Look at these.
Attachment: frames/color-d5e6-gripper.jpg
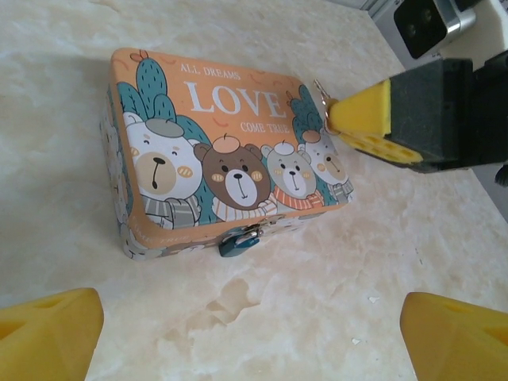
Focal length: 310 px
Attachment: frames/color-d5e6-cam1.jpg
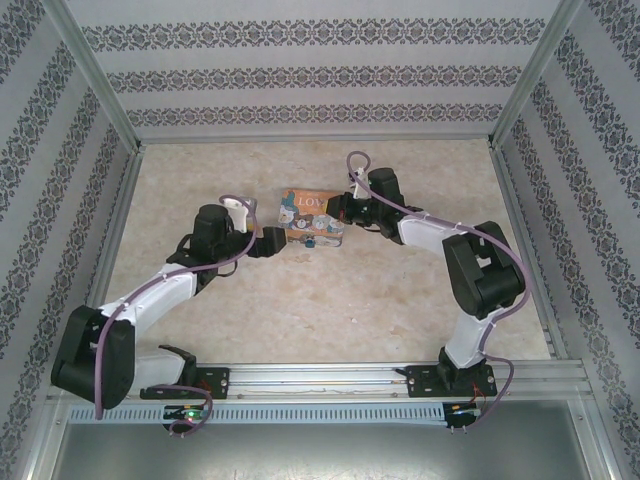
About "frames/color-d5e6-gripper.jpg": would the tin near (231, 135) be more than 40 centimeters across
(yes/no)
no
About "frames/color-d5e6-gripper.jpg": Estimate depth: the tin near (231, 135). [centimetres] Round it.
22 centimeters
